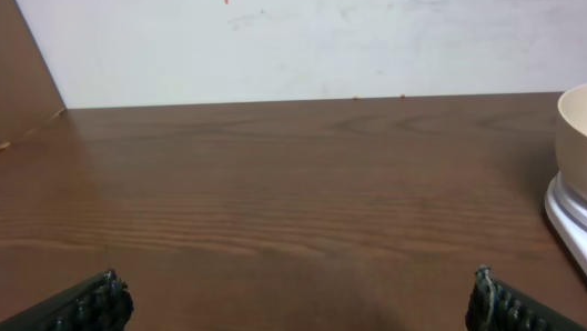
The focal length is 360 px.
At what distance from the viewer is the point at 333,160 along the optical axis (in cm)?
44.3

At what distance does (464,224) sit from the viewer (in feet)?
1.070

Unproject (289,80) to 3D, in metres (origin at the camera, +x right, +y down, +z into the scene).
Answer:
(-0.007, -0.141, 0.601)

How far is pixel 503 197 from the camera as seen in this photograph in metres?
0.354

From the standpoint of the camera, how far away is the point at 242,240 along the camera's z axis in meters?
0.339

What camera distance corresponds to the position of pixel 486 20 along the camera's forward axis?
1.676ft

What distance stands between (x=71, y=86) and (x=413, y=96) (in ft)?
1.984

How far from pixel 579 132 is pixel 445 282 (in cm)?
14.5

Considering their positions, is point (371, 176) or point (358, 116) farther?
point (358, 116)

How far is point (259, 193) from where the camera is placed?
1.309 feet

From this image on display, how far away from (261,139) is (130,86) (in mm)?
299

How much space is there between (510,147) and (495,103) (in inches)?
5.06

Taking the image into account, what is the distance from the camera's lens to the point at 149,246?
34.6 cm

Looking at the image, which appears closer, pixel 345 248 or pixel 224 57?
pixel 345 248

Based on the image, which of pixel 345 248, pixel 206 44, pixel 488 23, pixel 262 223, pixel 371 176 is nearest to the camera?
pixel 345 248

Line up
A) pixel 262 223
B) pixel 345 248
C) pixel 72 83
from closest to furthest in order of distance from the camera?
pixel 345 248 → pixel 262 223 → pixel 72 83

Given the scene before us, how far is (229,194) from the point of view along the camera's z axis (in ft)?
1.328

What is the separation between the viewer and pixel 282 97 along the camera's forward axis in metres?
0.619

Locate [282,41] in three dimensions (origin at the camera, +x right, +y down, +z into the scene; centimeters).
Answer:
(-1.7, -19.4, 56.8)

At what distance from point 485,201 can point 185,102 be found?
0.507 metres

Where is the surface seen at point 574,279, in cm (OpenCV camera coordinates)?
(21.3, 8.6, 26.5)

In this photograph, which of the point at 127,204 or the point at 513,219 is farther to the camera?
the point at 127,204

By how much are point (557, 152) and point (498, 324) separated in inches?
10.82
